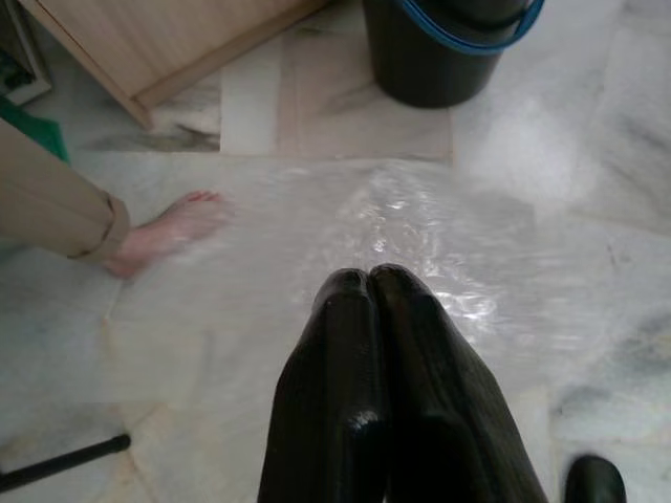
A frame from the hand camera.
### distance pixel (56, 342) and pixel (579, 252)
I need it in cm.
The distance of pixel (56, 342) from pixel (579, 252) is about 92.9 centimetres.

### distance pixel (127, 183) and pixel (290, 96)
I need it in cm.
The distance of pixel (127, 183) from pixel (290, 96) is about 36.4 centimetres.

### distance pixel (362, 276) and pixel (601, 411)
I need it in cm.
The distance of pixel (362, 276) from pixel (601, 411) is about 67.5 centimetres.

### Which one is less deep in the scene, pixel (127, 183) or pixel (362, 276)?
Measured from the camera, the closer of pixel (127, 183) and pixel (362, 276) is pixel (362, 276).

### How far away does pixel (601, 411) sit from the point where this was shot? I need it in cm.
The depth of pixel (601, 411) is 60.8 centimetres.

